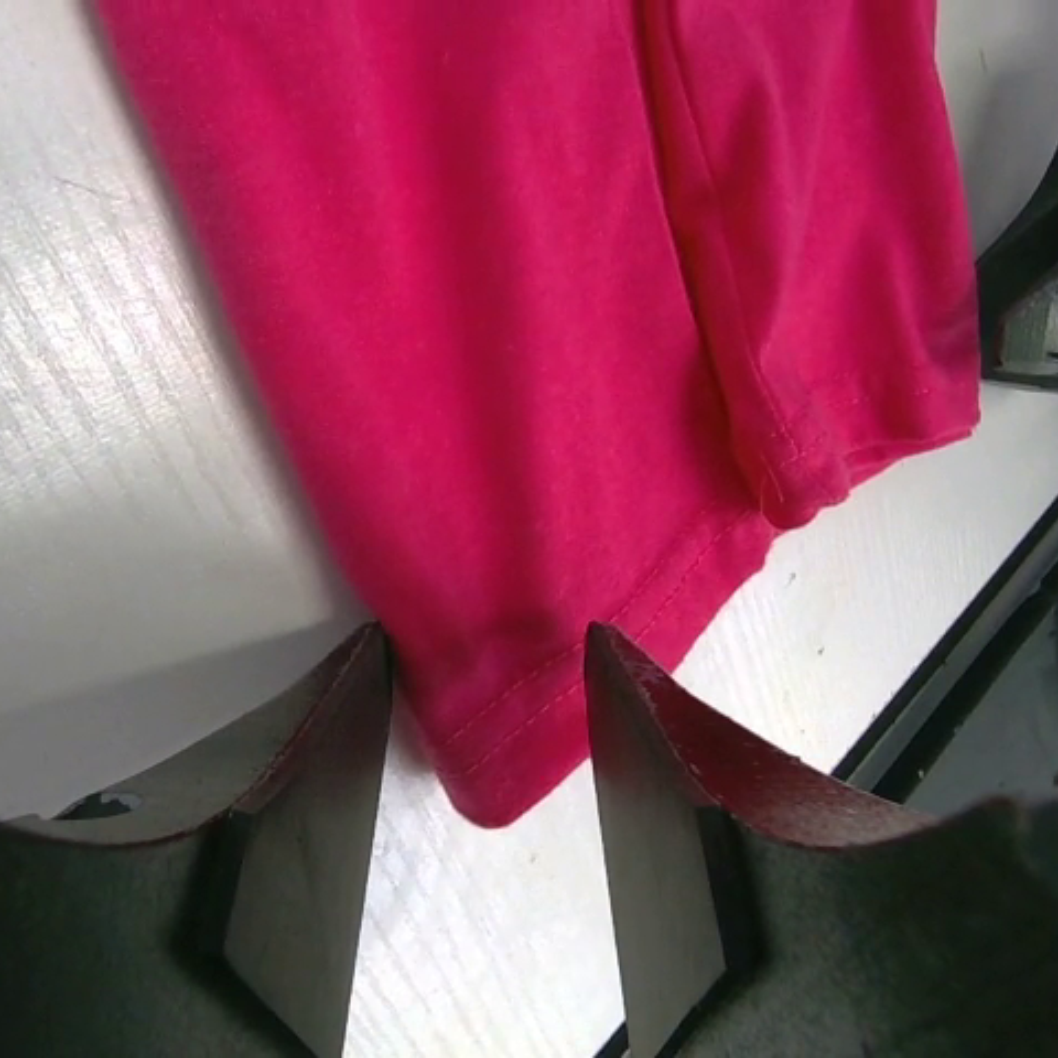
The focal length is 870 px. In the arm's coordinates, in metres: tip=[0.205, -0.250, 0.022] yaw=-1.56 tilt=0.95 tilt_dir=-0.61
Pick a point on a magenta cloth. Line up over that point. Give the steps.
Magenta cloth: pixel (591, 281)
Where the gripper would land: (482, 642)
Gap right in the image ≈ 0.026 m
Gap up in the image ≈ 0.063 m
Image right, in the arm's axes = (cos(yaw), sin(yaw)) = (cos(-1.56), sin(-1.56)) = (0.011, -1.000)
Image up, in the arm's axes = (-sin(yaw), cos(yaw)) = (1.000, 0.011)
Move = gap right · image right + gap up · image up = 0.026 · (0.011, -1.000) + 0.063 · (1.000, 0.011) = (0.063, -0.025) m
Target = tip + move = (0.205, -0.250) + (0.063, -0.025) = (0.268, -0.275) m
Length of the move = √(0.063² + (-0.025)²) = 0.068 m
Lined up to begin with (within 0.02 m)? 0.068 ≥ 0.02, so no
